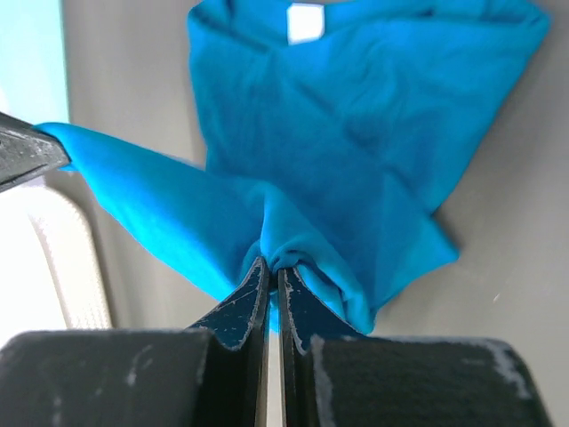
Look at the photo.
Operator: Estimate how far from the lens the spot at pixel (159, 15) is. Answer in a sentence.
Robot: Looking through the camera, the spot at pixel (159, 15) is about 32.1 cm away.
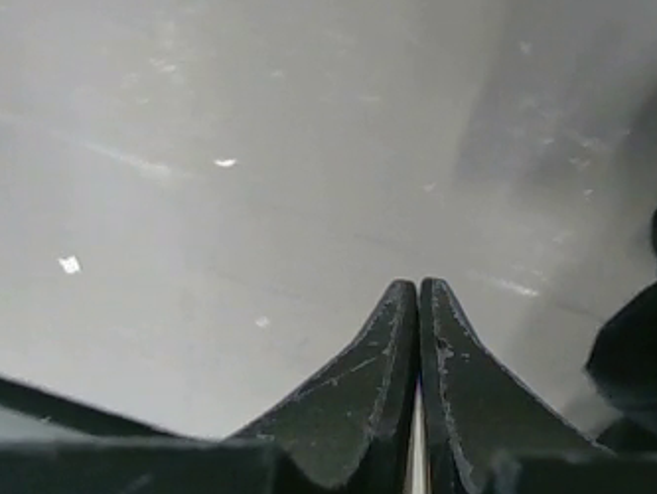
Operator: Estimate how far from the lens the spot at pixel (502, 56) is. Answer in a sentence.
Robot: Looking through the camera, the spot at pixel (502, 56) is about 13.2 cm away.
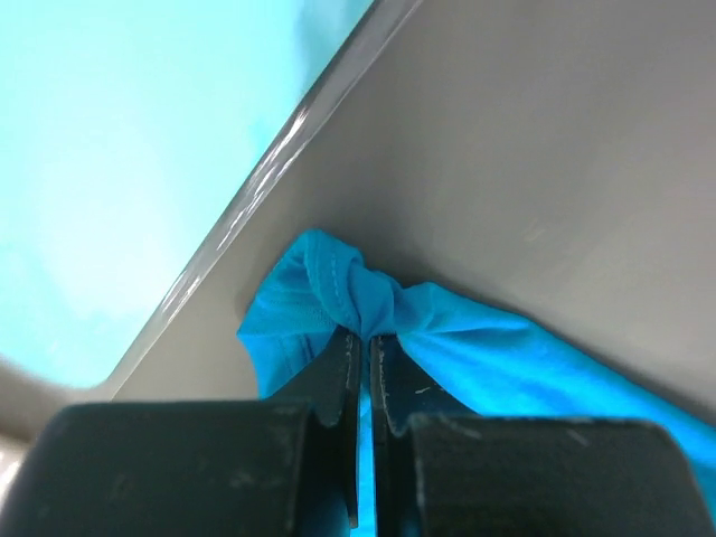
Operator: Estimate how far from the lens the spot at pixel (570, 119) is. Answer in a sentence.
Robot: Looking through the camera, the spot at pixel (570, 119) is about 10.7 cm away.
